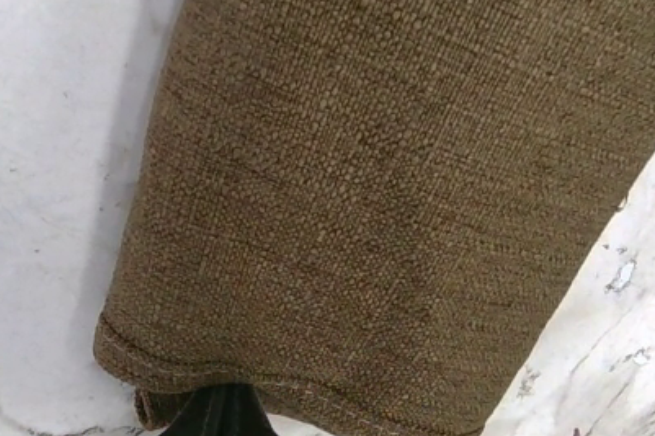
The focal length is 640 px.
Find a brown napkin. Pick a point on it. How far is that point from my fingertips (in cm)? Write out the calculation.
Where the fingertips would meet: at (227, 392), depth ≈ 14.9 cm
Brown napkin: at (412, 106), depth ≈ 10.4 cm
Forward = object depth - fingertip depth = 10.4 - 14.9 = -4.5 cm
Right of the fingertips ≈ 3.2 cm
Down from the fingertips ≈ -5.2 cm
Straight-line distance = √(forward² + right² + down²) = √((-4.5)² + 3.2² + (-5.2)²) = 7.6 cm
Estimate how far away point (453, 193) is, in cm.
11.2
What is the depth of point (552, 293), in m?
0.129
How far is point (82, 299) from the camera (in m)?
0.134
